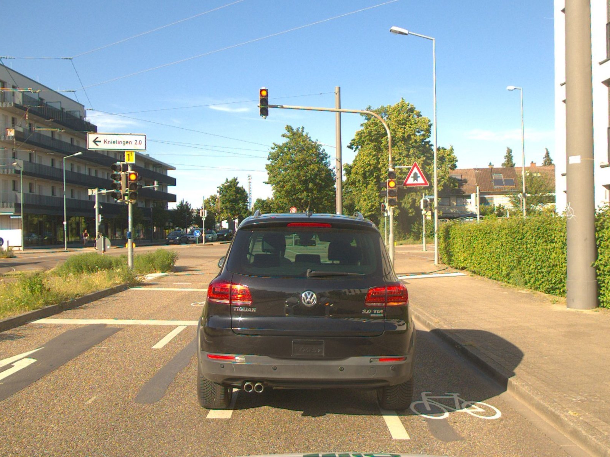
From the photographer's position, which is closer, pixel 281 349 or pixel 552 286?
pixel 281 349

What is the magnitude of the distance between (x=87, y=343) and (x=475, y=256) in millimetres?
13104

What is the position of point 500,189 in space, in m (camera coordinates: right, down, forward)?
(22.80, -4.39, 71.37)

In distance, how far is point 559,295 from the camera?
12.5 meters

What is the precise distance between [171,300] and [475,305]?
6.36m

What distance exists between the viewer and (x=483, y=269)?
59.2 ft

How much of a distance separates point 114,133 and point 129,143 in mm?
525

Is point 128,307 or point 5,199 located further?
point 5,199

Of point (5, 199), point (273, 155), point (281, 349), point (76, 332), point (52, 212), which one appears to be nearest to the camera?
point (281, 349)

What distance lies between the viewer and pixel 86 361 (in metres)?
7.21

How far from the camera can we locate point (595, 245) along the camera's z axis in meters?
10.6

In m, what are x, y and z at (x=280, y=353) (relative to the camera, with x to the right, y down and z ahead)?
(-0.19, 0.90, 4.62)

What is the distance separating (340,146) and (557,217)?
129 ft

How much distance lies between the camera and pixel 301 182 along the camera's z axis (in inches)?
2651

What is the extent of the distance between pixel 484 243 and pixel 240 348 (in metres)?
14.0

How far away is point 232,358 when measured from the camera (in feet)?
14.6

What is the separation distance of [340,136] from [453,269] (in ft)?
105

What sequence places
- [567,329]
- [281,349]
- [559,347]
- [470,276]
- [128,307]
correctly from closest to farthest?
[281,349] < [559,347] < [567,329] < [128,307] < [470,276]

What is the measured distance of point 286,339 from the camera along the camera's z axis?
4.76m

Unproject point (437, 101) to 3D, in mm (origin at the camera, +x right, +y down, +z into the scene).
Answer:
(5140, -4694, 23701)

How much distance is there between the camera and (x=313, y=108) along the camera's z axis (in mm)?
19589

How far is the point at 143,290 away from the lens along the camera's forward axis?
15295 millimetres

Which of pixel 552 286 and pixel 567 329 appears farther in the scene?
pixel 552 286
